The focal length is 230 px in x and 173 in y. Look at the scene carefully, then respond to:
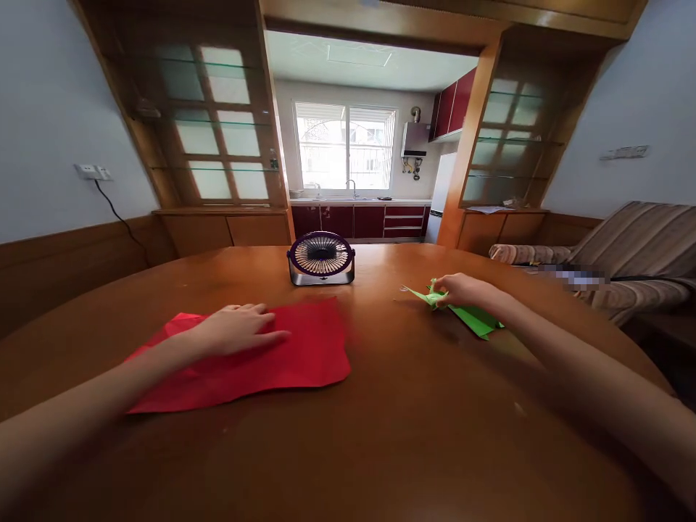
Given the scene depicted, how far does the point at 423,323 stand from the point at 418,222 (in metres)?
3.211

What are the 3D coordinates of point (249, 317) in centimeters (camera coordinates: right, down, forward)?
(-13.8, 10.7, 33.7)

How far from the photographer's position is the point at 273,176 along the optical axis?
6.037ft

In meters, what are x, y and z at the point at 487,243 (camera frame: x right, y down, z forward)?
(1.211, -0.201, 1.910)

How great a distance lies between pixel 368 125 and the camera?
416.5cm

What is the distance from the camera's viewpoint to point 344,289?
0.568 m

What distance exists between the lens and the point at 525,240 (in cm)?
191.5

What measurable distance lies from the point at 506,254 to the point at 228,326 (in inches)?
69.14

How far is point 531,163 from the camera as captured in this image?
1.960 m

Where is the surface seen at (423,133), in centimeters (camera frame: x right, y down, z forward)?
(106.8, -238.8, 320.0)

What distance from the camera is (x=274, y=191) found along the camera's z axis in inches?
73.94

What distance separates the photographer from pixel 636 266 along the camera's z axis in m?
1.187

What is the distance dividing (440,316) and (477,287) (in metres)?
0.148

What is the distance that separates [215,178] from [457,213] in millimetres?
2029

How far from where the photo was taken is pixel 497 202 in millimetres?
2107

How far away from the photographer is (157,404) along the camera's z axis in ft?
0.841
